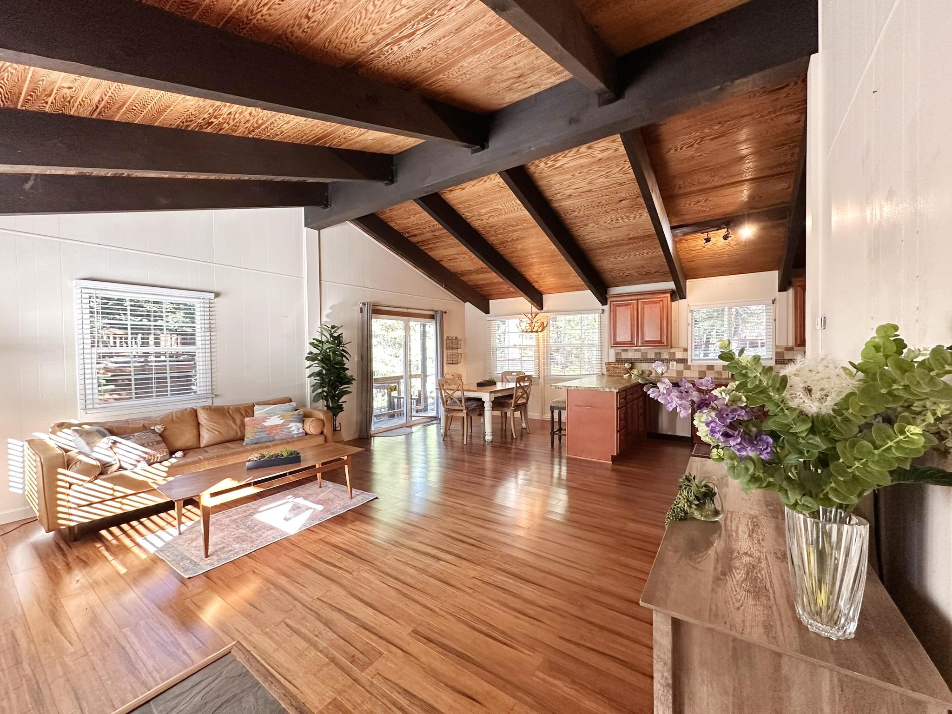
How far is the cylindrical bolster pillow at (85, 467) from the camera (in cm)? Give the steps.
Edge pixels: (65, 457), (100, 472)
True span ~ 30.3 cm
Span in the image = sqrt((100 - 65)**2 + (472 - 457)**2) = 38 px
Focal length ~ 370 px
Depth = focal length * true span / span in the image = 370 * 30.3 / 38 = 295.0 cm
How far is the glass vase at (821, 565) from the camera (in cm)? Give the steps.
Edge pixels: (829, 521), (830, 638)
True span ~ 23.5 cm
Span in the image = sqrt((830 - 829)**2 + (638 - 521)**2) = 117 px
Depth = focal length * true span / span in the image = 370 * 23.5 / 117 = 74.3 cm
